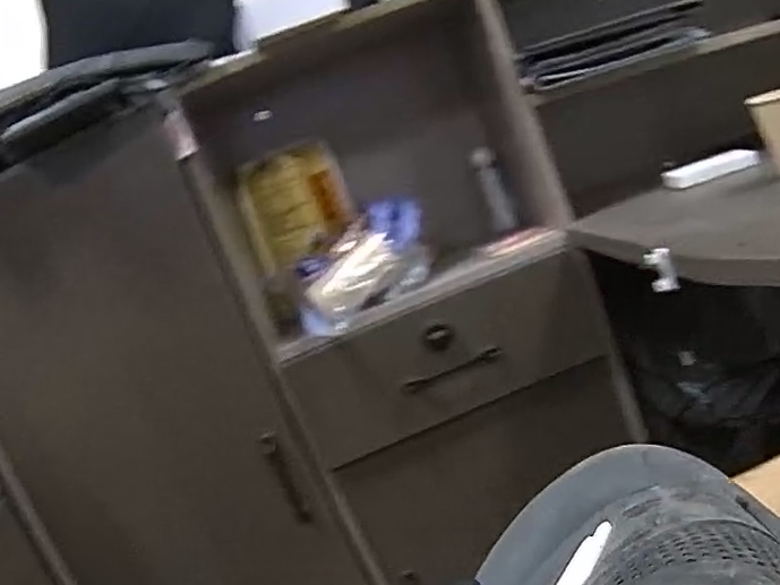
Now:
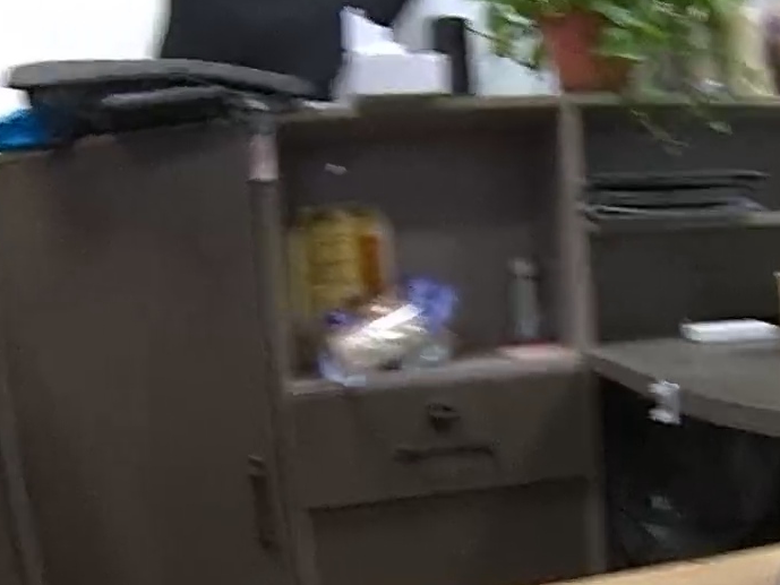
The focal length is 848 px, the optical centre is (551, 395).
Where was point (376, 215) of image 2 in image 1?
[318, 149]
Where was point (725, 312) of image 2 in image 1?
[701, 149]
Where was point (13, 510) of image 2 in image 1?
[47, 563]
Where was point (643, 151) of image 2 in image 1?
[570, 7]
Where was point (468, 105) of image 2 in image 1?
[376, 14]
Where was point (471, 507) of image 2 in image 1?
[495, 418]
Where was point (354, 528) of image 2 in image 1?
[385, 474]
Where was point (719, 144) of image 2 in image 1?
out of view
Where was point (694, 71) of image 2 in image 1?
out of view
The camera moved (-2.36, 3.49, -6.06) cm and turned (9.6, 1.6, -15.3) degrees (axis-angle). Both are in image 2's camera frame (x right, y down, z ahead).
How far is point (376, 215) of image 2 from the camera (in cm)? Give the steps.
Match in image 1: (318, 149)
Lens distortion: too large to triangulate
Estimated depth ≈ 131.0 cm
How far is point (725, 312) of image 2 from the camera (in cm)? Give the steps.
Match in image 1: (701, 149)
Lens distortion: too large to triangulate
Estimated depth ≈ 151.0 cm
